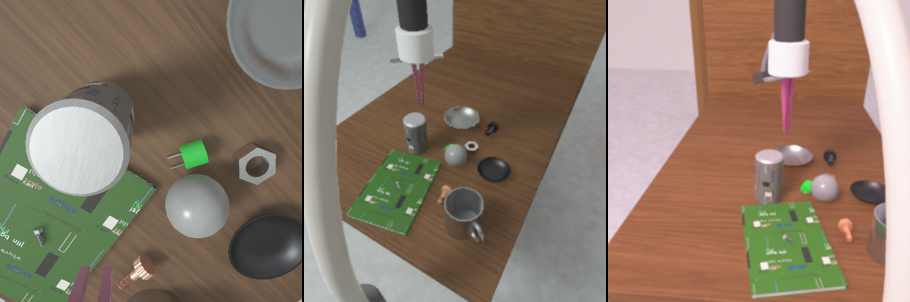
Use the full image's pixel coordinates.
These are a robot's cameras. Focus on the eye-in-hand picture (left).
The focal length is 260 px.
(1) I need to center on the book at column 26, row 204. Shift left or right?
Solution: left
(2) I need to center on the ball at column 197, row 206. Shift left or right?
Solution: right
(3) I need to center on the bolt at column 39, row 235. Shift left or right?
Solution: left
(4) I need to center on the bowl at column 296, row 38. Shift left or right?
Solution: right
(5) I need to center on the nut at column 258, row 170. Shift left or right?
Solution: right
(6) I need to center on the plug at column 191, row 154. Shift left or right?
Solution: right
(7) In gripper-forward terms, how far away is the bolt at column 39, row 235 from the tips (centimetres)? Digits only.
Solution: 17.1
